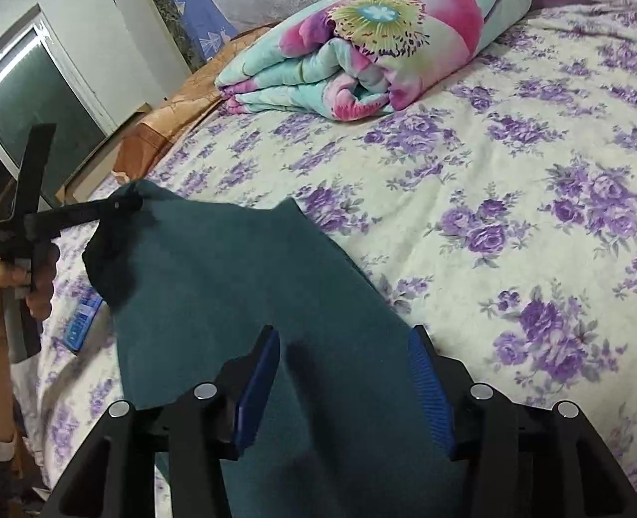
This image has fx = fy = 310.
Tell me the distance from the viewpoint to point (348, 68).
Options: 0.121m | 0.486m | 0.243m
0.243m
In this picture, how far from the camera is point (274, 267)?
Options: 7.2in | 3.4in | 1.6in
7.2in
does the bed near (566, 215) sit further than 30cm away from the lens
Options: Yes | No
No
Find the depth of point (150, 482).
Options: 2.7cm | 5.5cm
5.5cm
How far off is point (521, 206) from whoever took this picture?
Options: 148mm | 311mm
148mm
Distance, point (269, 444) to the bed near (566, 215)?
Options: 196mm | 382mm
196mm
